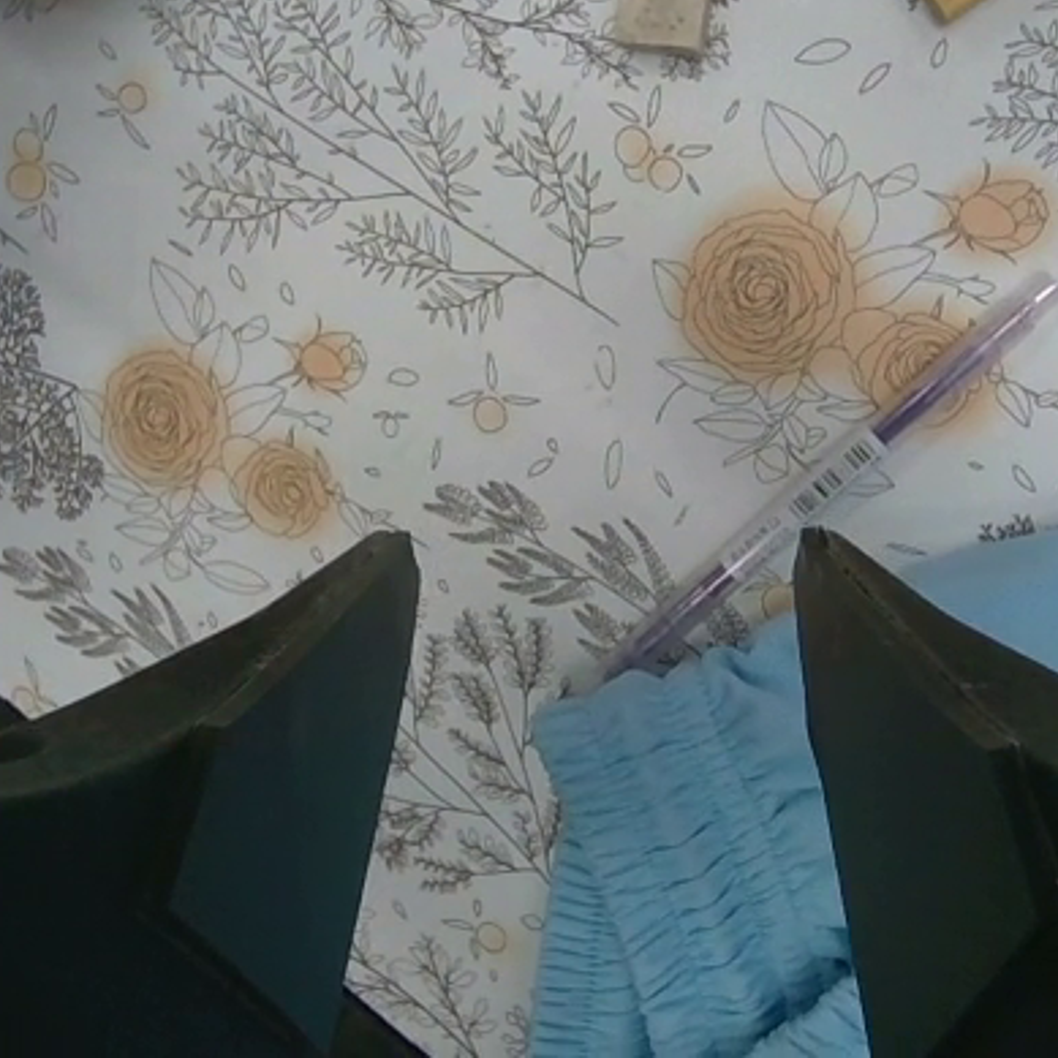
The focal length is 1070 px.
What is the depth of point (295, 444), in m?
0.292
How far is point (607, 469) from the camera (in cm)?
27.3
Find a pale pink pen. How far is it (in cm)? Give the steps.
Position in the image: (1013, 316)
Edges: (605, 678), (1052, 281)
Apparent size = √((1052 - 605)² + (678 - 281)²) = 598 px
Real size ≈ 14.4 cm
Depth = focal length × real size / apparent size = 1070 × 14.4 / 598 = 25.8 cm
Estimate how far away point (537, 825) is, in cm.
29.1
